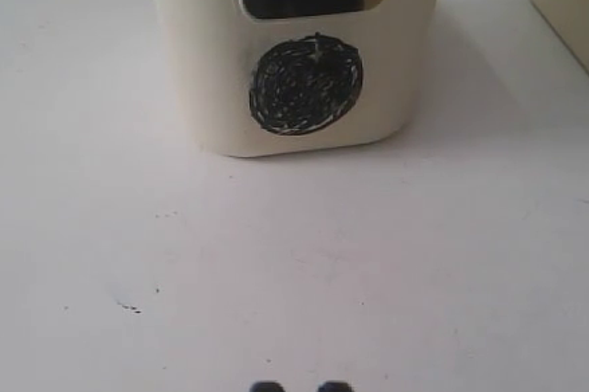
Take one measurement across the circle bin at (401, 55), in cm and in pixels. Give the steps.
Real span ≈ 14.5 cm
Edge pixels: (171, 59), (421, 59)
Span in pixels = 421 - 171 = 250 px
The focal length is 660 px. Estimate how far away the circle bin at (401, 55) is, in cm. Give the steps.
Distance from the camera = focal length × real span / span in pixels = 660 × 14.5 / 250 = 38.3 cm
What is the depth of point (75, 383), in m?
0.284
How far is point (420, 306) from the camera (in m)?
0.320
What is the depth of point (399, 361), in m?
0.293
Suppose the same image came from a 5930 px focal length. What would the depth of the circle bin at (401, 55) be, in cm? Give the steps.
Distance from the camera = focal length × real span / span in pixels = 5930 × 14.5 / 250 = 343.9 cm
